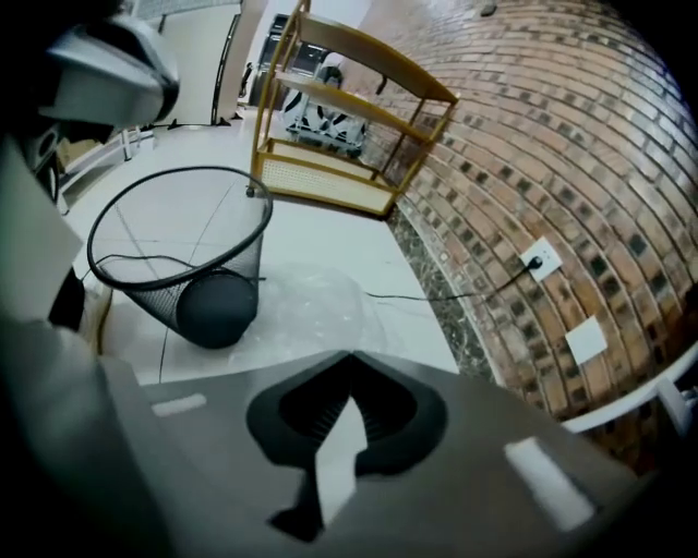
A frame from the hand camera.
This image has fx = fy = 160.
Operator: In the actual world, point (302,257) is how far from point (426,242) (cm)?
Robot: approx. 49.7 cm
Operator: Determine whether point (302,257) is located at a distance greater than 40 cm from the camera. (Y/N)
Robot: Y
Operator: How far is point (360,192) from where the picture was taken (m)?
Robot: approx. 0.688 m
